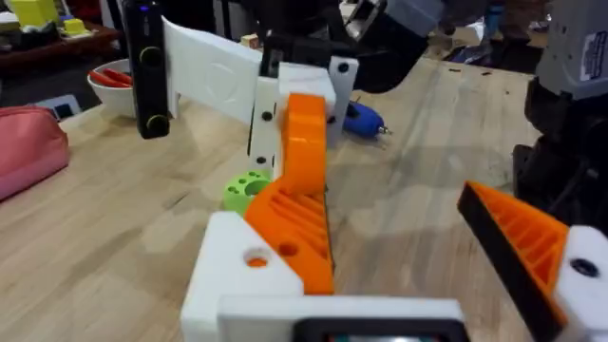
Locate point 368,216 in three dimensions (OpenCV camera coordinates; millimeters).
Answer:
(80, 50, 415)

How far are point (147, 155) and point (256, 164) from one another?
30.1 cm

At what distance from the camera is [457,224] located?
40.7cm

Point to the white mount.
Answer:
(249, 278)

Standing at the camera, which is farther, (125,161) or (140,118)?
(125,161)

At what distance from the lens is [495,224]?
16.8 centimetres

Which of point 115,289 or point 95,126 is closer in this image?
point 115,289

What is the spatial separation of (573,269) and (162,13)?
13.03 inches

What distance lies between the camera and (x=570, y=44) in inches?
13.02

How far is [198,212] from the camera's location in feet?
1.36

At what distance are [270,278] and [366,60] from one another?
0.25 meters

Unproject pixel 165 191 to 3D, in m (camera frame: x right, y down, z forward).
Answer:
(-0.174, 0.022, 0.445)

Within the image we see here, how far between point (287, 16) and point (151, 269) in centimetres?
27.3

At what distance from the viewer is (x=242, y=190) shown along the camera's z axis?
16.40 inches

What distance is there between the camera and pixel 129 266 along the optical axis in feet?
1.14

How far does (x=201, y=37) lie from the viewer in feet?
0.91

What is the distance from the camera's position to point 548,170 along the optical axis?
407 millimetres

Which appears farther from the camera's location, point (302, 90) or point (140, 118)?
point (140, 118)
